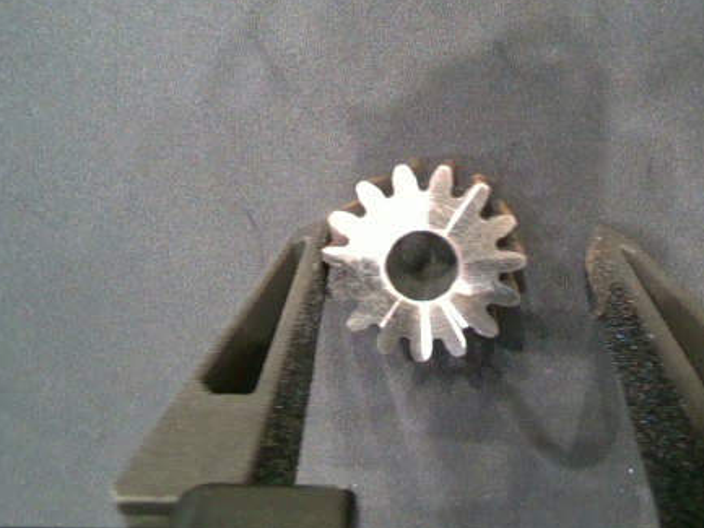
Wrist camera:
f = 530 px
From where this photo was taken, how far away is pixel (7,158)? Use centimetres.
From the viewpoint of this photo, pixel (7,158) is 15.1cm away.
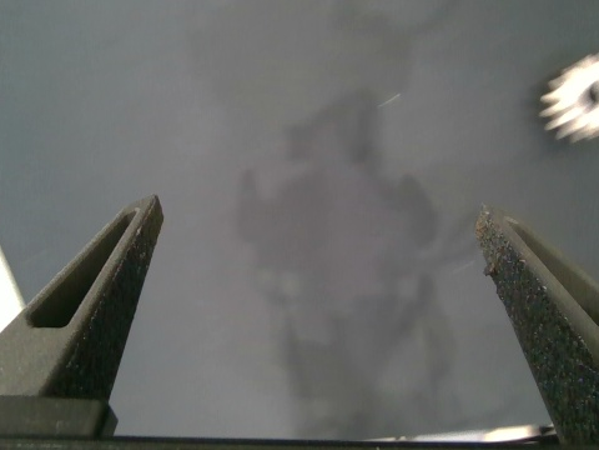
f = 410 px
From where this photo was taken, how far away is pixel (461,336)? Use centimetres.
From the viewpoint of this photo, pixel (461,336) is 29.5cm away.
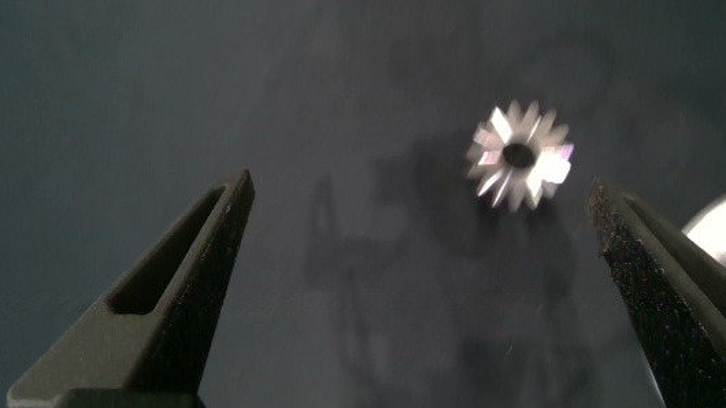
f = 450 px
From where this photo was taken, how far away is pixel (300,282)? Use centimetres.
From the viewpoint of this photo, pixel (300,282) is 23.2cm away.
